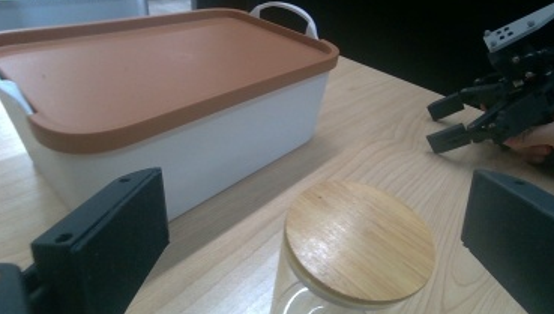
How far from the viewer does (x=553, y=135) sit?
12.02 inches

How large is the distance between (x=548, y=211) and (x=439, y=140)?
30.6cm

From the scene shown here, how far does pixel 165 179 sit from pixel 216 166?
0.146ft

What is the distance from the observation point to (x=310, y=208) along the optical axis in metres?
0.15

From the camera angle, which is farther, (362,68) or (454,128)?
(362,68)

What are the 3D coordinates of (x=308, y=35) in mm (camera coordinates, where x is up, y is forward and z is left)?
(125, 335, -32)

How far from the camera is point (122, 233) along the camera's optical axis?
0.07 meters

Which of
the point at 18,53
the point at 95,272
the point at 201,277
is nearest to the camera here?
the point at 95,272

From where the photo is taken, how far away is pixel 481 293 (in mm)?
221

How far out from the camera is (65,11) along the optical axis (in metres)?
1.61

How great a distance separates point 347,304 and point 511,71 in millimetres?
311

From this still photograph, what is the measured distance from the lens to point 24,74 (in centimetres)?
22.6

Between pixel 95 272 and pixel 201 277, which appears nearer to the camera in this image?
pixel 95 272

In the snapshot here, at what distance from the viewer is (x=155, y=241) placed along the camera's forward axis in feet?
0.29

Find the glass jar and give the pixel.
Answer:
(329, 311)

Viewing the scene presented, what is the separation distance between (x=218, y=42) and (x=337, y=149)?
16.2 cm

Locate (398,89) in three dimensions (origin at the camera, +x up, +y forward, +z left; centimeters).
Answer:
(10.5, 50.1, -18.9)

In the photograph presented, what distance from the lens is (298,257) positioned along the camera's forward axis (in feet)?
0.43
